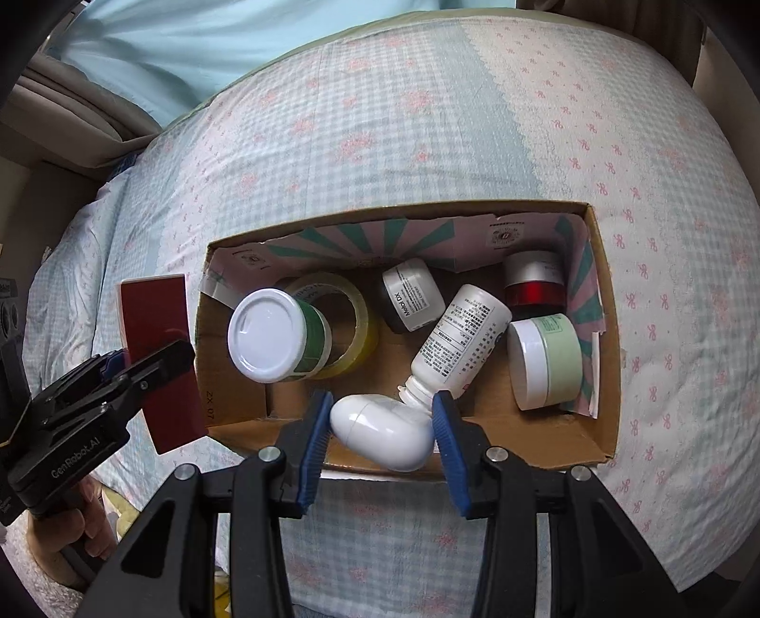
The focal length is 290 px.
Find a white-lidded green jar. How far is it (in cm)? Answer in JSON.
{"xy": [271, 333], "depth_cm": 19.5}
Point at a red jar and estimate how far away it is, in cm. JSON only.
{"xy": [535, 281], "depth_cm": 19.3}
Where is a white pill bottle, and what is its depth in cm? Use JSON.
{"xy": [461, 342], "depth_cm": 20.4}
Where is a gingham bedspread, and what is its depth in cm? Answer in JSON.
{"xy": [380, 143], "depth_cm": 29.4}
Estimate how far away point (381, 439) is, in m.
0.10
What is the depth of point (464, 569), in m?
0.21
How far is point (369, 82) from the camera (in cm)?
31.6
